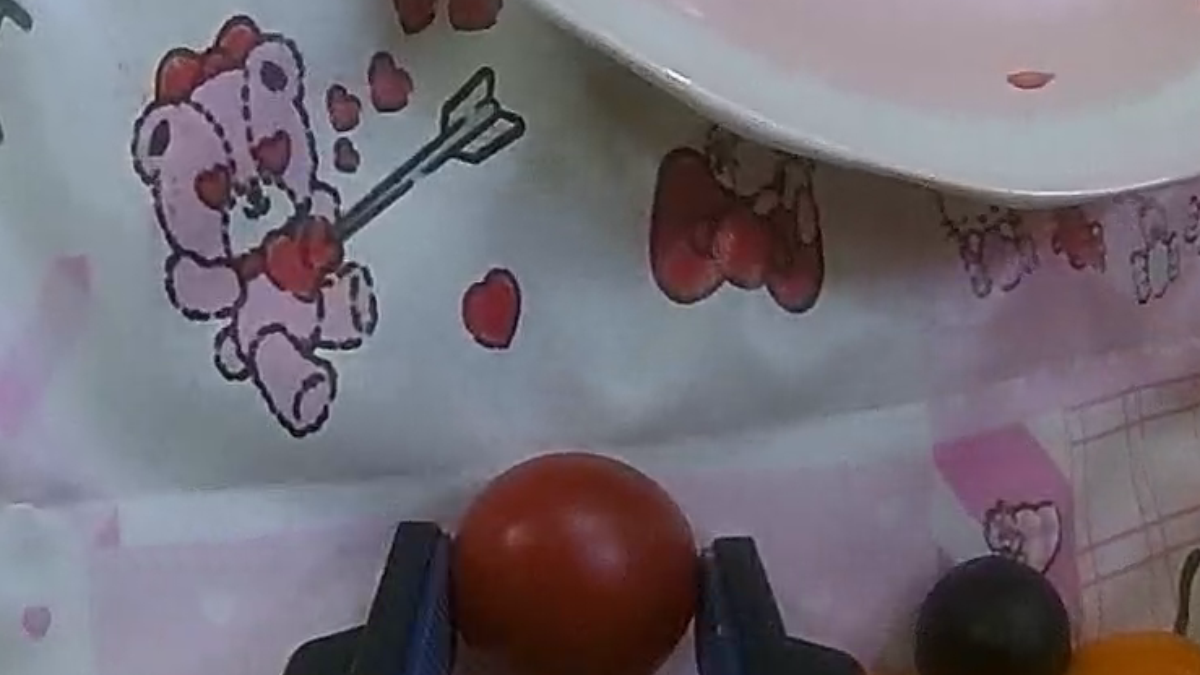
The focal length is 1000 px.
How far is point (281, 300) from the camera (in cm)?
12.4
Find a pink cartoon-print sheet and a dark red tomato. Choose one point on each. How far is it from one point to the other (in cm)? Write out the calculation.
Pink cartoon-print sheet: at (56, 213), depth ≈ 11.8 cm
Dark red tomato: at (578, 557), depth ≈ 10.8 cm
Difference in the image plane ≈ 7.9 cm
Depth difference = 11.8 - 10.8 = 1.0 cm
Distance = sqrt(difference in the image plane^2 + depth difference^2) = sqrt(7.9^2 + 1.0^2) = 8.0 cm
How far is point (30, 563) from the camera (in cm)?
11.1
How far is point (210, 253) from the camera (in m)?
0.122
